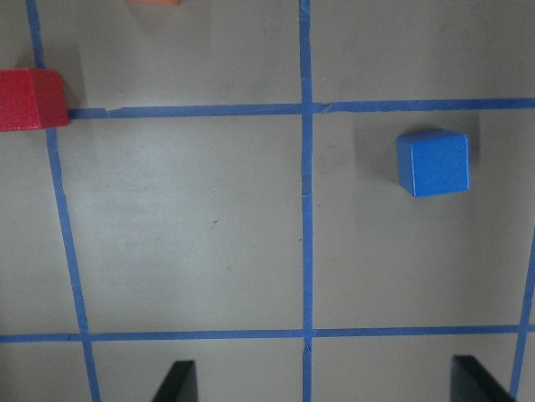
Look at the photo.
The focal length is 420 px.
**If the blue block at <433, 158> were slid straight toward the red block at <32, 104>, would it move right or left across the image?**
Left.

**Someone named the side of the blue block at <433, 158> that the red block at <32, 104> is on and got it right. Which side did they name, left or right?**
Left.

